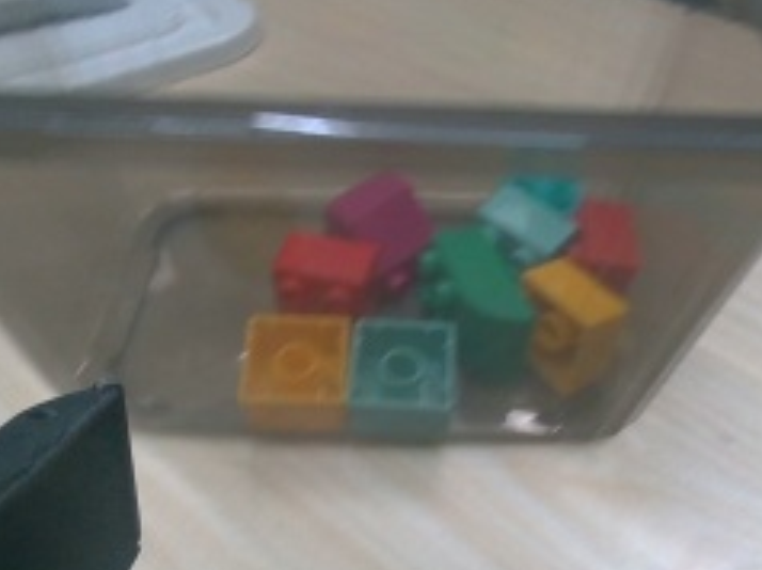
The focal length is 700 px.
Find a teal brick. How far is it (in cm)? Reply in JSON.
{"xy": [405, 376], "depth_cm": 19.7}
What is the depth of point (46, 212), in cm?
14.2
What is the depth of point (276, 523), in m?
0.211
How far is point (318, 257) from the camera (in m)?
0.153
